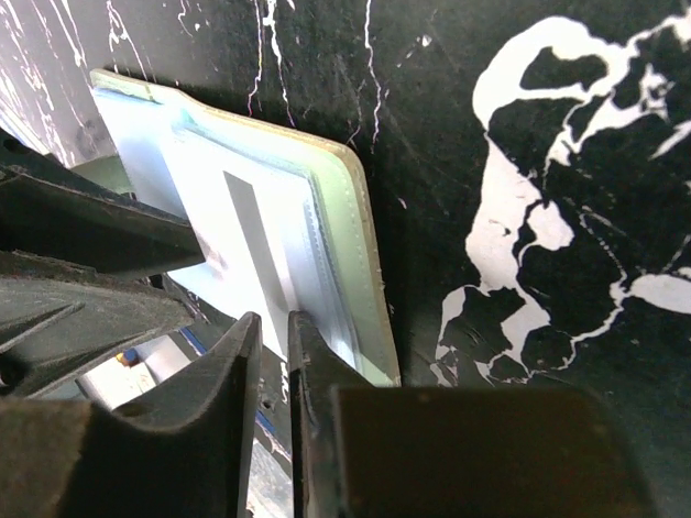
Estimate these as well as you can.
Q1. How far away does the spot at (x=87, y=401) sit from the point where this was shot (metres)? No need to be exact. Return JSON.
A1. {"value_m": 0.04}

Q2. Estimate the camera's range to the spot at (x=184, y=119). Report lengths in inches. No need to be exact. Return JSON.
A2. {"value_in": 6}

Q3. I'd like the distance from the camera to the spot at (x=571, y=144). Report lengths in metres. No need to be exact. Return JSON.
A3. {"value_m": 0.07}

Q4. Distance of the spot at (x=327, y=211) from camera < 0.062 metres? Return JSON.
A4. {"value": false}

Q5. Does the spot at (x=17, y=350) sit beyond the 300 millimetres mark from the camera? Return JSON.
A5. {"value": false}

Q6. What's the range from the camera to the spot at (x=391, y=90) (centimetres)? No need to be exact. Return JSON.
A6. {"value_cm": 9}

